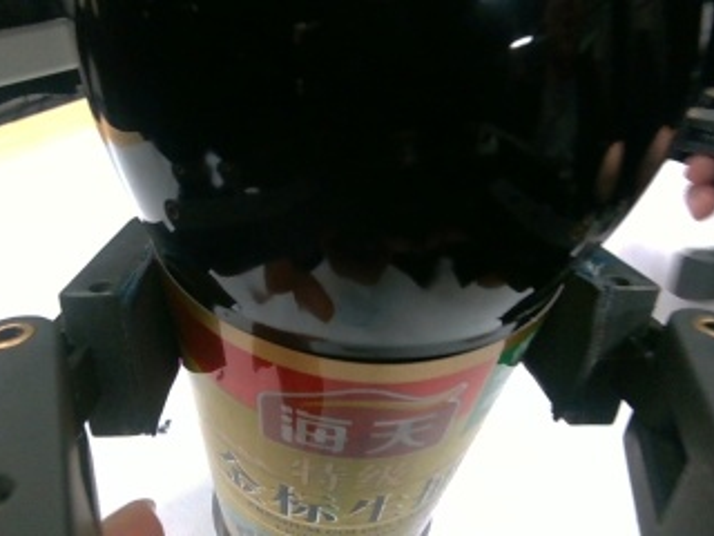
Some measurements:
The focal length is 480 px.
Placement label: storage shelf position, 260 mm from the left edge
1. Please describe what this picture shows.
The picture shows a close-up view of a dark, glossy bottle with a red-and-gold label bearing Chinese characters, positioned between two black gripper jaws above a white surface, with parts of human fingers visible near the edges.
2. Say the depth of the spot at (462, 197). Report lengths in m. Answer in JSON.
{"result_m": 0.051}
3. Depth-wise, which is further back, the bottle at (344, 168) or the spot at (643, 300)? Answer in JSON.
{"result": "spot at (643, 300)"}
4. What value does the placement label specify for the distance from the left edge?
The placement label specifies a value of 260 mm.
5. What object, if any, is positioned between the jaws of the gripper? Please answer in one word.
Bottle
